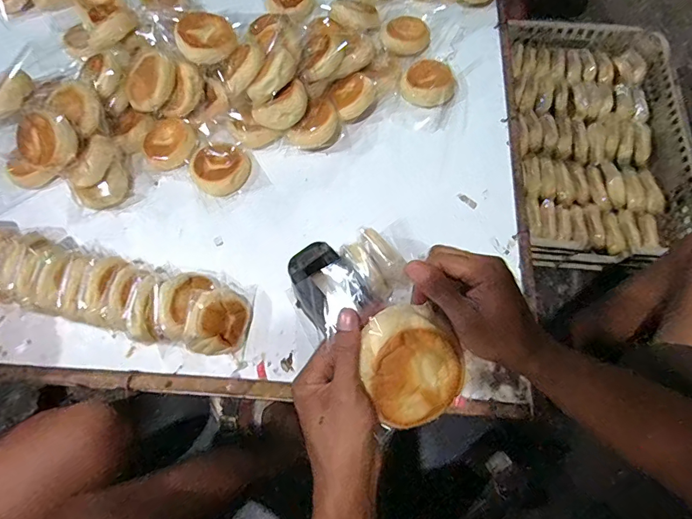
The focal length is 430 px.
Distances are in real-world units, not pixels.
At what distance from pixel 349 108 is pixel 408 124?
4.37 inches

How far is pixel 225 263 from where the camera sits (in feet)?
2.32

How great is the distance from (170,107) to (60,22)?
0.36 metres

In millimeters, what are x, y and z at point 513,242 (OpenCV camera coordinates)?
(272, -28, 680)

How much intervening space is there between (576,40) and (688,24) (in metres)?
0.48

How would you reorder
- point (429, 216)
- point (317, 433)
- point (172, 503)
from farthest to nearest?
point (429, 216)
point (172, 503)
point (317, 433)

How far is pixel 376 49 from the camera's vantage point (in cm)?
80.0

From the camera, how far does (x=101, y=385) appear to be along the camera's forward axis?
2.079 ft

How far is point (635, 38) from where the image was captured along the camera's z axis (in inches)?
40.05

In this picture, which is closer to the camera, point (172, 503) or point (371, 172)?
point (172, 503)

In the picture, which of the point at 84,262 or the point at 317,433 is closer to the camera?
the point at 317,433

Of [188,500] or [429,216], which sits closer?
[188,500]

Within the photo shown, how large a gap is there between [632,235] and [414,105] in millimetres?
540

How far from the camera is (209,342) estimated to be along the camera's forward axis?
600mm

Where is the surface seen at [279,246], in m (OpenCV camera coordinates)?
(-0.107, -0.024, 0.711)

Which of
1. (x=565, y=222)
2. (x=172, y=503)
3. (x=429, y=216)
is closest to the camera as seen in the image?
(x=172, y=503)

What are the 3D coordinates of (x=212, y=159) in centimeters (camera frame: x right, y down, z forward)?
(-23.0, -17.4, 74.3)

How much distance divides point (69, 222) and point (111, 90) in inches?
9.45

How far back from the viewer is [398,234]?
70.3 centimetres

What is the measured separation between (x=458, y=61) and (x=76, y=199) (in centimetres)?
73.8

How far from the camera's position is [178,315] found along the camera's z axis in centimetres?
61.2

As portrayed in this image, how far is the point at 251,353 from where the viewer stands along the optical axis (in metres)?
0.65

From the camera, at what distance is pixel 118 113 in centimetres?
75.7
